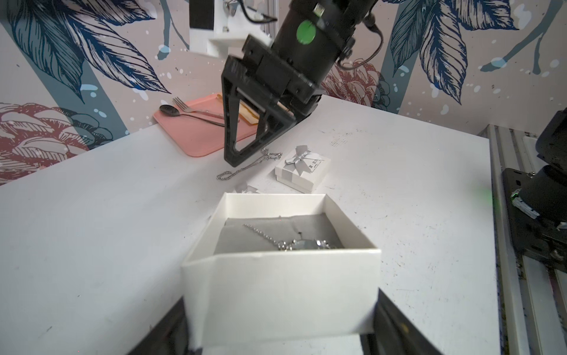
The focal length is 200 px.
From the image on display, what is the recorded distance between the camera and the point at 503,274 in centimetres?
24.8

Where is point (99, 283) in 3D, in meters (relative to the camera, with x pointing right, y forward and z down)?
(-0.217, 0.237, 0.122)

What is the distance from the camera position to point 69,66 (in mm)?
400

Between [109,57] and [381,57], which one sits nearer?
[109,57]

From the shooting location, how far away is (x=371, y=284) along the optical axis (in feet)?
0.240

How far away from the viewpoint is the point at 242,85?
0.157m

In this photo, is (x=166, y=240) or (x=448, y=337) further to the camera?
(x=166, y=240)

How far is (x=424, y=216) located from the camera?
0.312 meters

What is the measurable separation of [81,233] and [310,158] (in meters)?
0.363

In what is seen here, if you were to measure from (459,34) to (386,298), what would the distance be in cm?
66.6

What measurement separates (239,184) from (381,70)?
560 mm

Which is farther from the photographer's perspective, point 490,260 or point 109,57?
point 109,57

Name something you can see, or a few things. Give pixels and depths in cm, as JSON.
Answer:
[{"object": "open box", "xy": [276, 270], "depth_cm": 6.9}]

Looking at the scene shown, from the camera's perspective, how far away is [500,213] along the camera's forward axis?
0.314 meters

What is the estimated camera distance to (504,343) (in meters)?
0.199

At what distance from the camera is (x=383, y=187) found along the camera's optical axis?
0.360m

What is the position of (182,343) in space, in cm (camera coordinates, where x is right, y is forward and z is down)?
(-3.5, 7.0, 5.6)

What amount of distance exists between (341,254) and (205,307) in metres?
0.050
